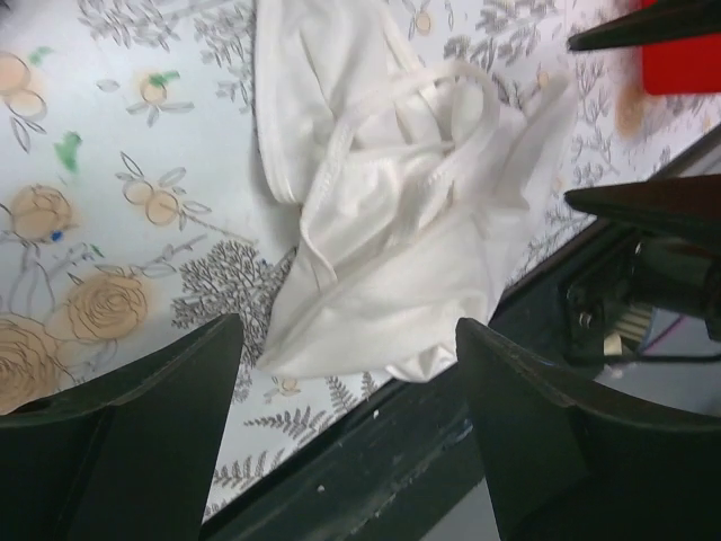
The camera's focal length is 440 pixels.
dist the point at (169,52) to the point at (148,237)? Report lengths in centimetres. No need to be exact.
I get 7 cm.
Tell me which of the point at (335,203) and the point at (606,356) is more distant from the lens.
My answer is the point at (606,356).
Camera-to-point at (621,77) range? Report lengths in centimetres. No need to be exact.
Depth: 31 cm.
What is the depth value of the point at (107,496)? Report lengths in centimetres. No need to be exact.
Close to 7 cm.
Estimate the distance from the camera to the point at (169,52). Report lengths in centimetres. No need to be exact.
16 cm or so.
